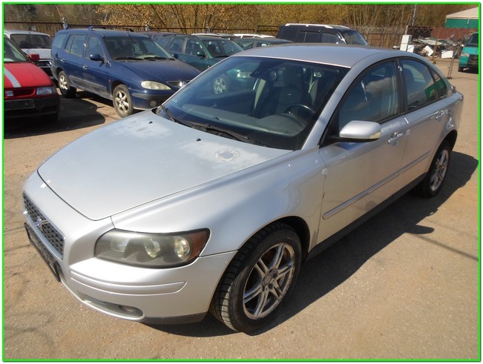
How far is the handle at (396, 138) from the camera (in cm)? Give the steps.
Edge pixels: (400, 132), (389, 144)
Physical span ≈ 11.4 cm
Span in the image = sqrt((400 - 389)^2 + (144 - 132)^2) = 16 px
Focal length ≈ 350 px
Depth = focal length * physical span / span in the image = 350 * 11.4 / 16 = 249.4 cm
